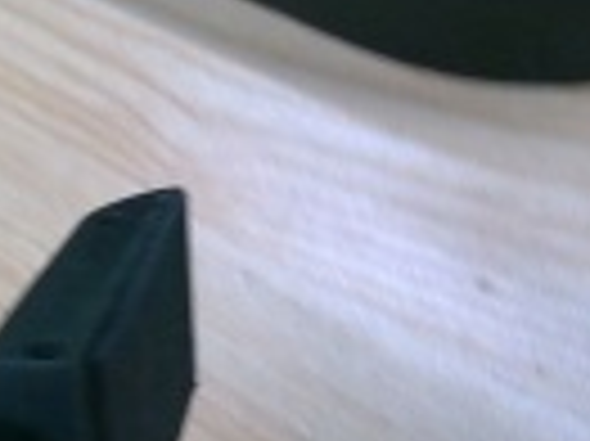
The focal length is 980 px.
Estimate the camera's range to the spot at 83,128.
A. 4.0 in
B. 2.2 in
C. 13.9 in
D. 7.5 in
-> D. 7.5 in
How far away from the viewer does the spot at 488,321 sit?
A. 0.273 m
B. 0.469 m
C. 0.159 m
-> C. 0.159 m
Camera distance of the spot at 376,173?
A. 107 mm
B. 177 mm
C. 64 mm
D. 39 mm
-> B. 177 mm
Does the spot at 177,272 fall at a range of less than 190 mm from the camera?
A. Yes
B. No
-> A. Yes
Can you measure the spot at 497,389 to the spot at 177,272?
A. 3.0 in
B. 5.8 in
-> A. 3.0 in
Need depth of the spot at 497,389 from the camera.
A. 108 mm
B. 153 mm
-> B. 153 mm
